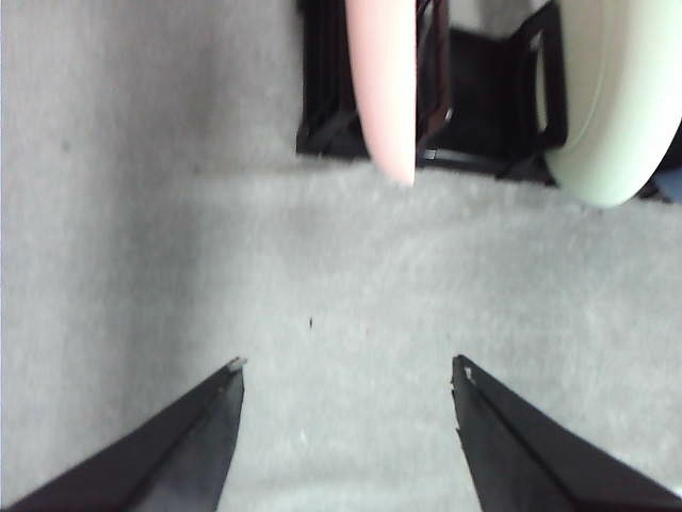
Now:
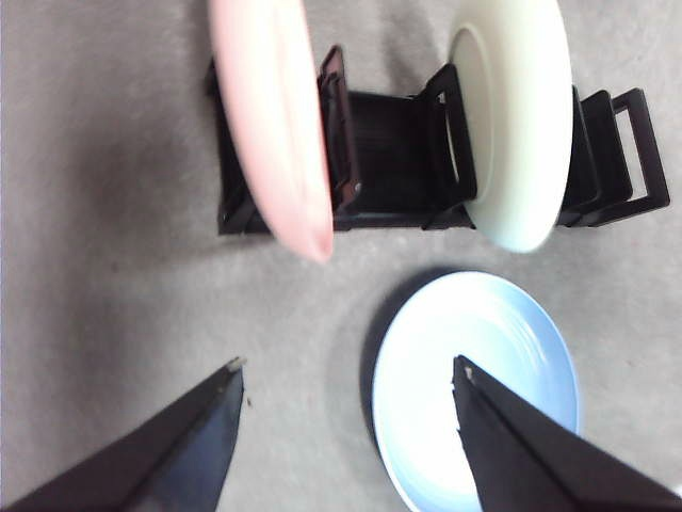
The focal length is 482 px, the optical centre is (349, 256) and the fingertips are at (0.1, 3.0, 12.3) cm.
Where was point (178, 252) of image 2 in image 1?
[258, 164]
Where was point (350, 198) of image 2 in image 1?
[435, 129]
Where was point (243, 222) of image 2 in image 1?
[323, 143]
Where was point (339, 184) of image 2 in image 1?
[423, 115]
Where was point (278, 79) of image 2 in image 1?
out of view
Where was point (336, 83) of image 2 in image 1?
[435, 5]
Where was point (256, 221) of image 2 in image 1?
[336, 143]
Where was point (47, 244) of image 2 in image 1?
[134, 137]
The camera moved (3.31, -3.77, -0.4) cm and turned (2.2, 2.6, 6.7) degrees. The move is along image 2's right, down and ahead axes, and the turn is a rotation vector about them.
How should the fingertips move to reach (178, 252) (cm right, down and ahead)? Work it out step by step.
In image 1: (258, 164)
Lens distortion: small
Corrected for the turn = (258, 164) rotated by (-2.2, -2.6, -6.7) degrees = (227, 195)
Parallax in y = 195 - 252 = -57 px
Pixels from centre = 195 - 256 = -61 px
Depth = (focal length · move down - pixels from centre · move ahead) / parallax = (482 · (-3.77) - (-61) · (-0.4)) / (-57) = (-1817.14 - 24.4) / (-57) = -1841.54 / (-57) = 32.3 cm
Right of the camera = (x - centre x) · depth / focal length = (178 - 349) · 32.3 / 482 = -11.5 cm
Down from the camera = (y - centre y) · depth / focal length = (252 - 256) · 32.3 / 482 = -0.3 cm
From the fingertips = (right, down, depth) - fingertips = (-11.5, -0.3, 32.3) - (0.1, 3.0, 12.3) = (-11.6, -3.3, 20.0) cm
Between the fingers? no
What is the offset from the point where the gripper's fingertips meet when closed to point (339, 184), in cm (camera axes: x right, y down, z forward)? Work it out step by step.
In image 1: (423, 115)
Lens distortion: small
Corrected for the turn = (423, 115) rotated by (-2.2, -2.6, -6.7) degrees = (385, 129)
Parallax in y = 129 - 184 = -55 px
Pixels from centre = 129 - 256 = -127 px
Depth = (focal length · move down - pixels from centre · move ahead) / parallax = (482 · (-3.77) - (-127) · (-0.4)) / (-55) = (-1817.14 - 50.8) / (-55) = -1867.94 / (-55) = 34.0 cm
Right of the camera = (x - centre x) · depth / focal length = (339 - 349) · 34.0 / 482 = -0.7 cm
Down from the camera = (y - centre y) · depth / focal length = (184 - 256) · 34.0 / 482 = -5.1 cm
From the fingertips = (right, down, depth) - fingertips = (-0.7, -5.1, 34.0) - (0.1, 3.0, 12.3) = (-0.8, -8.1, 21.7) cm
Between the fingers? no
